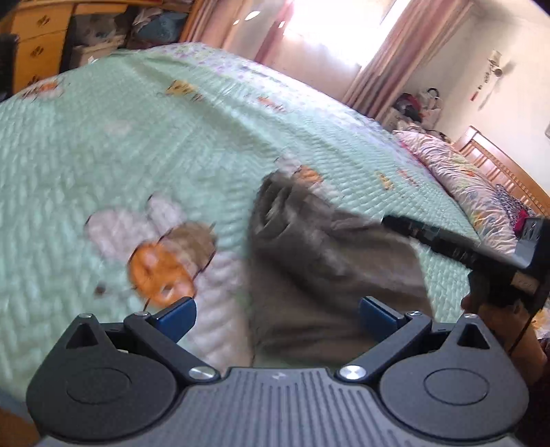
**Order pixel (322,167) and pixel (454,305) by distance to the camera: which is closest?**
Pixel (454,305)

**Order pixel (375,176) and pixel (434,182) by distance to the camera: which is closest?**
Pixel (375,176)

**Order pixel (368,389) and pixel (364,209) by distance to the camera: which is closest?**
Pixel (368,389)

